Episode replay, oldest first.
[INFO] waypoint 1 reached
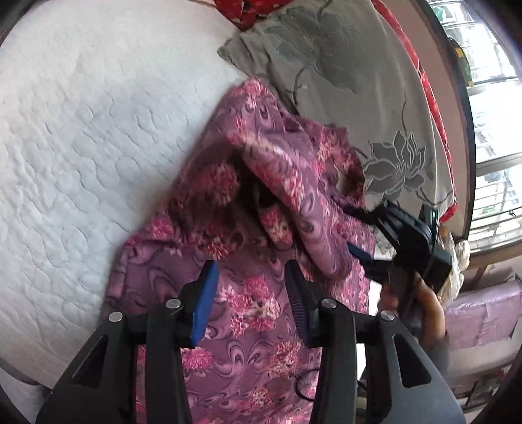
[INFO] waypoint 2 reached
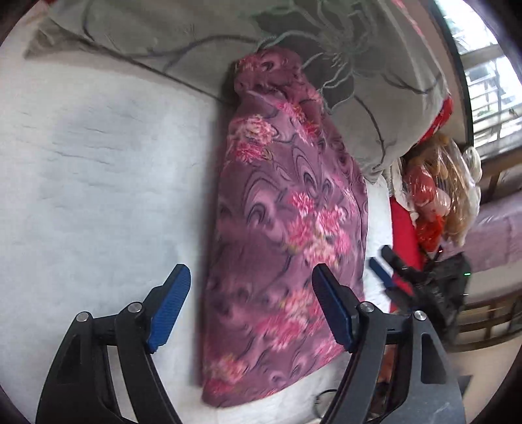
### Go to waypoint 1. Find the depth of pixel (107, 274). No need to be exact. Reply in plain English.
Along the camera's viewing axis, pixel (107, 274) is 10 cm out.

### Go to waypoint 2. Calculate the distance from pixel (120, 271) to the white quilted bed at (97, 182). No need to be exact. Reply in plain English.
As the crow flies, pixel (120, 271) to the white quilted bed at (97, 182) is 8 cm.

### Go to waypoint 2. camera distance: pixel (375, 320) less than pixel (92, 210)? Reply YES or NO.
YES.

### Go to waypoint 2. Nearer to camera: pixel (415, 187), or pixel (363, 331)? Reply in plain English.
Looking at pixel (415, 187) and pixel (363, 331), the camera sits closer to pixel (363, 331).

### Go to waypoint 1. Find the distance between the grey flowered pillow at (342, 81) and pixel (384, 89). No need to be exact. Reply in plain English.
The estimated distance from pixel (384, 89) to the grey flowered pillow at (342, 81) is 9 cm.

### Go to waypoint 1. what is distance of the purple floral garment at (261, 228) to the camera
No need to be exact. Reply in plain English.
Seen from the camera, the purple floral garment at (261, 228) lies at a depth of 20 cm.

